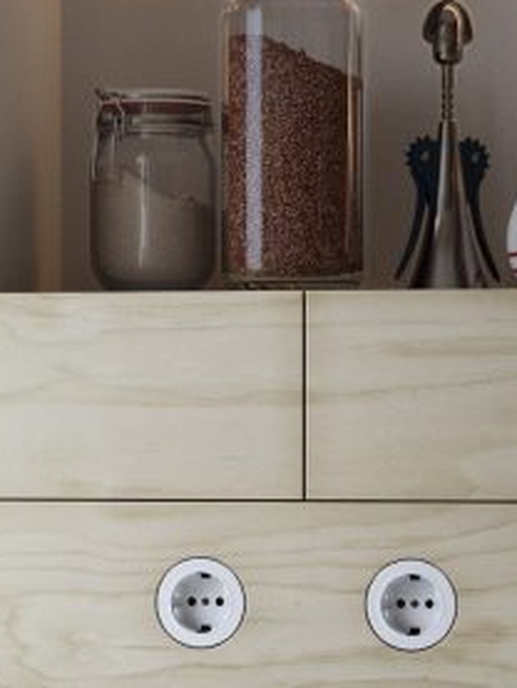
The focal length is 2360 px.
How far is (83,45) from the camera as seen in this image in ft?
7.14

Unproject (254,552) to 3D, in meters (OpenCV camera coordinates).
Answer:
(0.00, 0.17, 1.94)

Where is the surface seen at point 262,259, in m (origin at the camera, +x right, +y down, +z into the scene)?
(0.00, -0.07, 1.97)

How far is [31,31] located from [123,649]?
1.84 ft

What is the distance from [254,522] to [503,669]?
9.2 inches

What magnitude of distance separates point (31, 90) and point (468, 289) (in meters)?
0.44

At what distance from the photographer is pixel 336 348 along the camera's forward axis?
1927 millimetres

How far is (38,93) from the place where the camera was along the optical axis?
6.97 ft

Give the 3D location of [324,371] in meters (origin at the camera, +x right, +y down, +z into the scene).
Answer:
(0.05, 0.02, 1.93)

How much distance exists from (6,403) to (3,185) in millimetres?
198

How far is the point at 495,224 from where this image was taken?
82.7 inches

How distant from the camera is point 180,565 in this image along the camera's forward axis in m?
1.95

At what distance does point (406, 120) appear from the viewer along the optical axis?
6.96 feet

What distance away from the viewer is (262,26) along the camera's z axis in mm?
1997

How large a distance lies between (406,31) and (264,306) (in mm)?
337

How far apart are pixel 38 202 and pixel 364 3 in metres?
0.34

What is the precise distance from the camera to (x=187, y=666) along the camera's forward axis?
1.95 m

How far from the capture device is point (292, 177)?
1.97 meters
